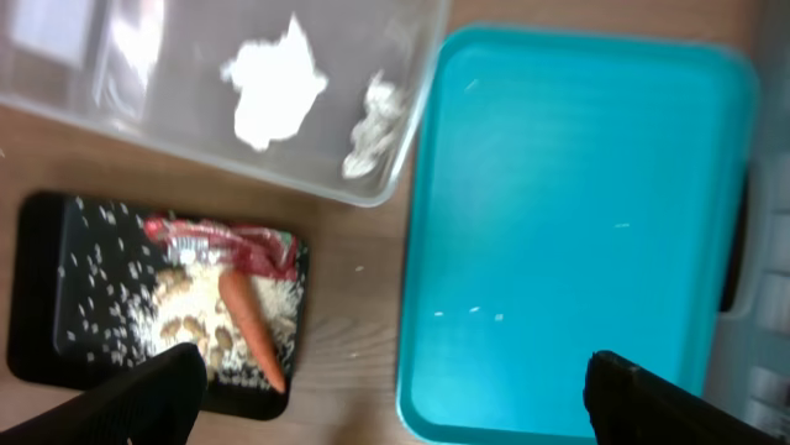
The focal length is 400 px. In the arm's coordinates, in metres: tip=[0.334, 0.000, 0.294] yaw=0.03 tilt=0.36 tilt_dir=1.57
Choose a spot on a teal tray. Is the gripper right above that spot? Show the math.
Teal tray: at (588, 127)
Spot straight below the gripper: (392, 228)
Offset right in the picture ~ 0.190 m
Offset up in the picture ~ 0.100 m
Picture right, in the arm's axes = (cos(yaw), sin(yaw)) = (cos(0.03), sin(0.03)) = (1.000, 0.030)
Picture up, in the arm's axes = (-sin(yaw), cos(yaw)) = (-0.030, 1.000)
Move = offset right * picture right + offset up * picture up = 0.190 * (1.000, 0.030) + 0.100 * (-0.030, 1.000) = (0.187, 0.106) m
New position = tip + move = (0.334, 0.000) + (0.187, 0.106) = (0.521, 0.106) m
Distance to move = sqrt(0.187**2 + 0.106**2) = 0.215 m
Lined up (within 0.02 m)? 0.215 >= 0.02, so no
